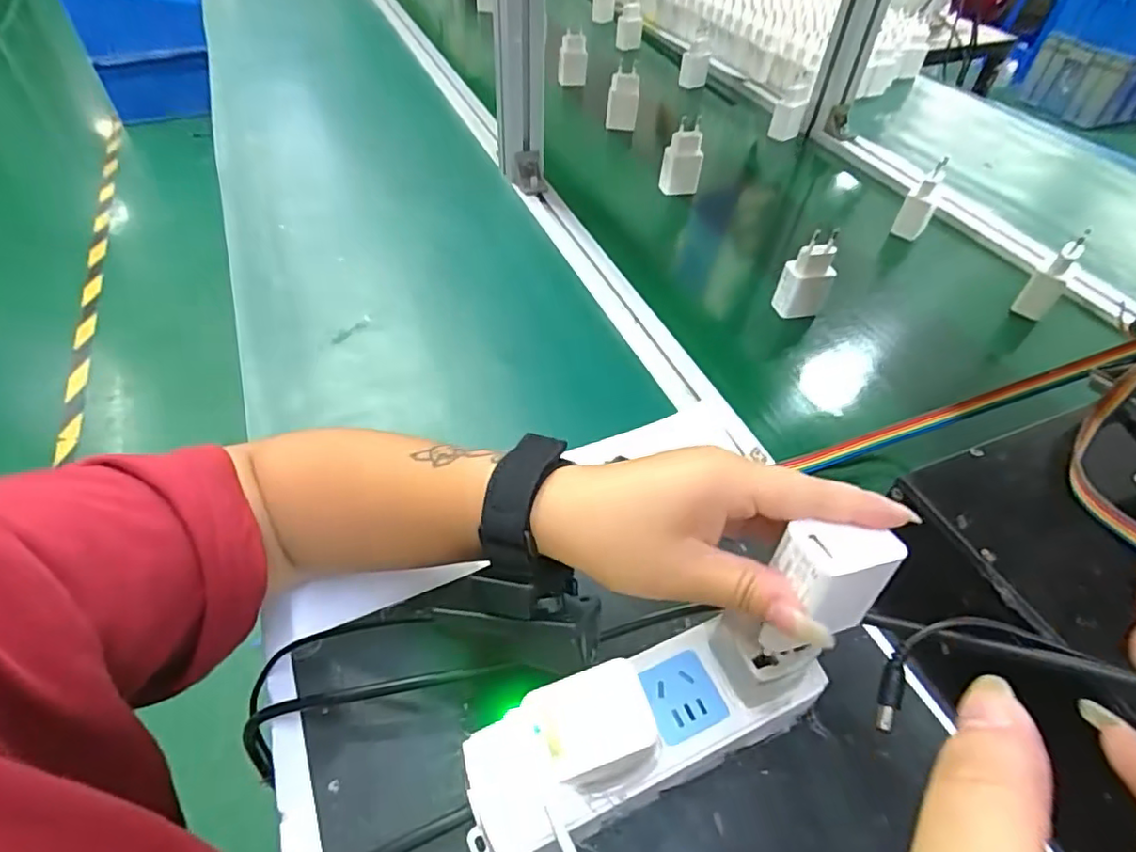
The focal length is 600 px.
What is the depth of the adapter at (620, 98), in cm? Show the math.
Opposite edges: (632, 65), (623, 131)
True size: about 8.8 cm
Size in the image = sqrt((632 - 623)^2 + (131 - 65)^2) = 67 px
Distance = focal length * true size / size in the image = 600 * 8.8 / 67 = 78.8 cm
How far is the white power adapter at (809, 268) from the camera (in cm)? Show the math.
Opposite edges: (819, 228), (782, 319)
True size: about 8.5 cm
Size in the image = sqrt((819 - 782)^2 + (319 - 228)^2) = 98 px
Distance = focal length * true size / size in the image = 600 * 8.5 / 98 = 52.0 cm
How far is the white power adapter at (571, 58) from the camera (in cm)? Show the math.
Opposite edges: (570, 29), (567, 86)
True size: about 8.5 cm
Size in the image = sqrt((570 - 567)^2 + (86 - 29)^2) = 57 px
Distance = focal length * true size / size in the image = 600 * 8.5 / 57 = 89.5 cm
